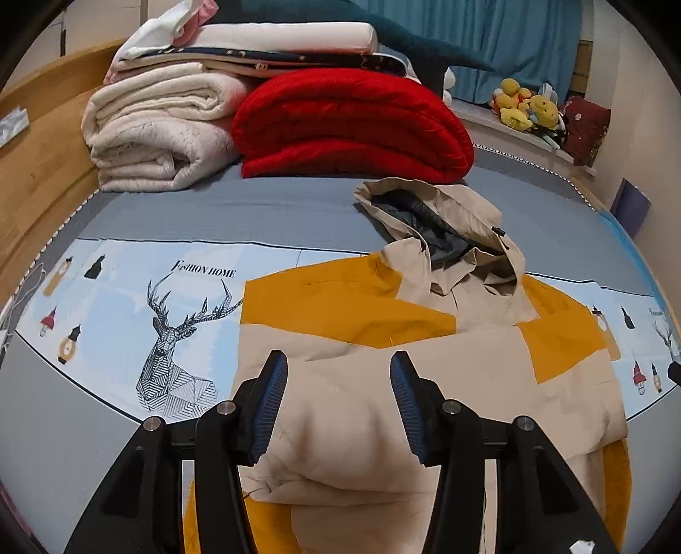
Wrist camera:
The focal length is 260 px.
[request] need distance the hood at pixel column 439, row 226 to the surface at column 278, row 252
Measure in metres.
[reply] ~0.26 m
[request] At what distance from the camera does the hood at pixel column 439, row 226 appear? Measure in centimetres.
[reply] ~39 cm
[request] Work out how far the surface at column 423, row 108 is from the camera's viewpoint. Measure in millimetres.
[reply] ~410 mm
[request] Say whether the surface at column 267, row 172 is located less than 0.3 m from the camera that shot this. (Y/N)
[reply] N
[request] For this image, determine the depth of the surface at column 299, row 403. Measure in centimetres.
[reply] ~23 cm
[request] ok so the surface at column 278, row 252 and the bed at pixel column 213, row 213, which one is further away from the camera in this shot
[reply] the bed at pixel column 213, row 213
